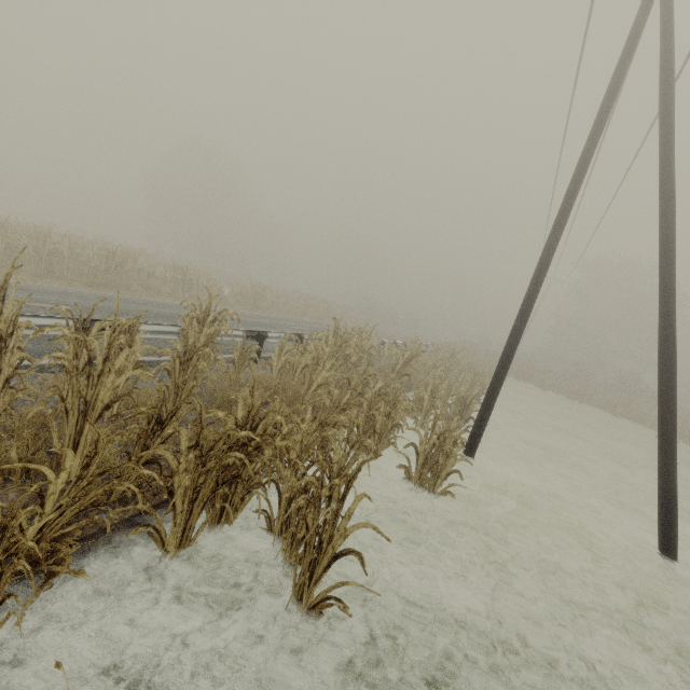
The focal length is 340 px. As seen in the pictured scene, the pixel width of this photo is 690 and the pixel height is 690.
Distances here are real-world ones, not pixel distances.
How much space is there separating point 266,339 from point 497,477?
7400 mm

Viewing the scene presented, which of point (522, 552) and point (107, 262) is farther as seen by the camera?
point (107, 262)

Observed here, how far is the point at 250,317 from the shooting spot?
17.2 metres

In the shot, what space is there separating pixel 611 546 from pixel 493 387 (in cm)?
382

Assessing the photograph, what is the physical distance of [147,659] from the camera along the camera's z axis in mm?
2719

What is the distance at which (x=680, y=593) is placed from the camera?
607 centimetres

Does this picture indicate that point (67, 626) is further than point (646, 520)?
No

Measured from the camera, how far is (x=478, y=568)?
198 inches

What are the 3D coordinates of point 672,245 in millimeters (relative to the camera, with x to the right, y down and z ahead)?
(6172, -1881, 6508)

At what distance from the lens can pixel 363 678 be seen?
308cm

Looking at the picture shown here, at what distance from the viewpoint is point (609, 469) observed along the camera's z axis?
13.2 metres

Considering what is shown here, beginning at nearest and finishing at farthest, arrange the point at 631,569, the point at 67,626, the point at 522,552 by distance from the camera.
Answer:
the point at 67,626, the point at 522,552, the point at 631,569

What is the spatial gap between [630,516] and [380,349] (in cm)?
867

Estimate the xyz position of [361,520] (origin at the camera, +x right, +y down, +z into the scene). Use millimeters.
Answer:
(256, 2680, 5277)

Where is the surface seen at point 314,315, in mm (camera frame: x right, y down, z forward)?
(-2790, -2692, 31328)

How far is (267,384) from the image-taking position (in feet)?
24.1

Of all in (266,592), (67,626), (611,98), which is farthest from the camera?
(611,98)

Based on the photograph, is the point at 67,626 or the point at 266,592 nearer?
the point at 67,626

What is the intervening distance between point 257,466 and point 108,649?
2.13 meters

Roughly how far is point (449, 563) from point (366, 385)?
12.6 feet

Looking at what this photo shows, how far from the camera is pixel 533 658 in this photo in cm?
383

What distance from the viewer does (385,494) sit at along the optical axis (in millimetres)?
6230

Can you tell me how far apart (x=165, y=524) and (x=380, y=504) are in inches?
133
